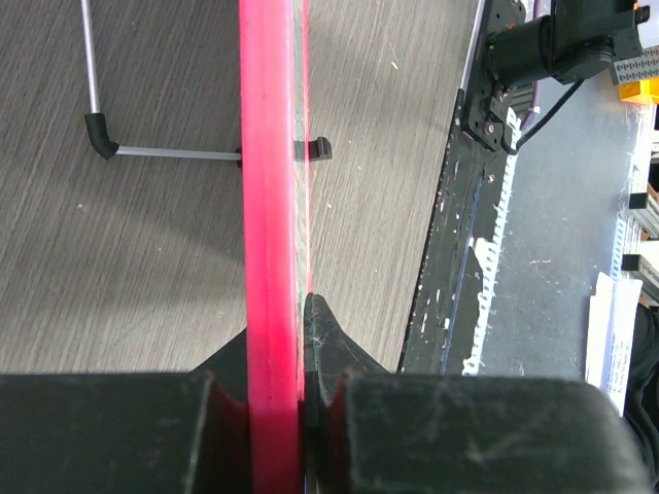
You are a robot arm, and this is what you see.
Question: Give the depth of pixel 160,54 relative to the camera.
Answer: 27.7 cm

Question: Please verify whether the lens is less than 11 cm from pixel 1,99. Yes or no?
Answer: No

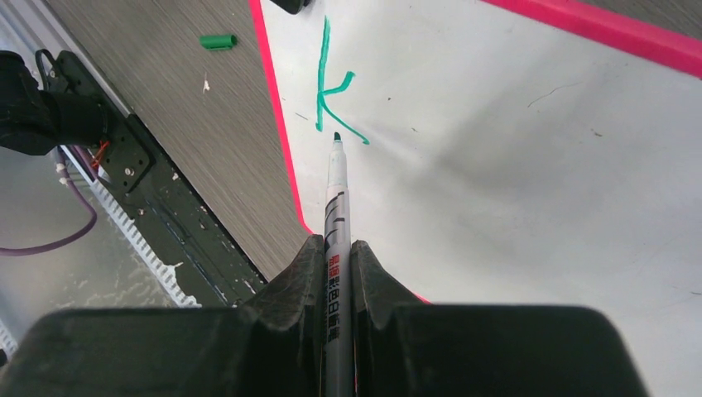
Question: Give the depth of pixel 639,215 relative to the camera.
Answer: 13.1 cm

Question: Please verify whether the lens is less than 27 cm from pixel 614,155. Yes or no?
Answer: Yes

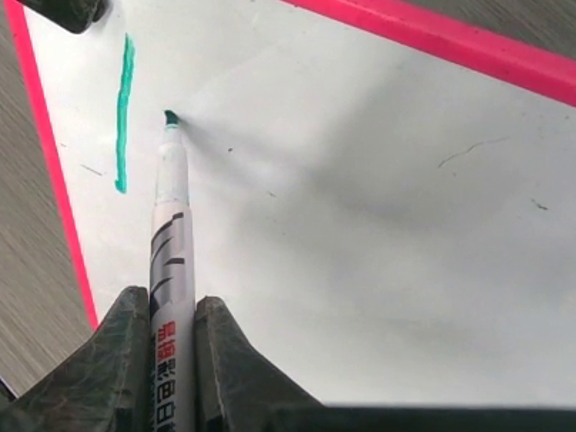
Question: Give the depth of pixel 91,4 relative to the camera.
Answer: 14.4 cm

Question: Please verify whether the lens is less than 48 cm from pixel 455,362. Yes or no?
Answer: Yes

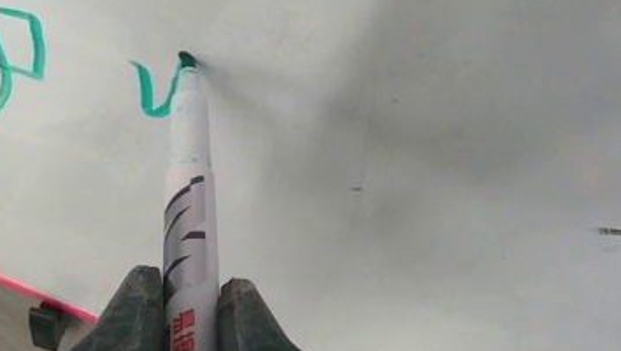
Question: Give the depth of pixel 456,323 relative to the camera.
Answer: 23.6 cm

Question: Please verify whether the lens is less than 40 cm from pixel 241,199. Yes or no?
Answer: Yes

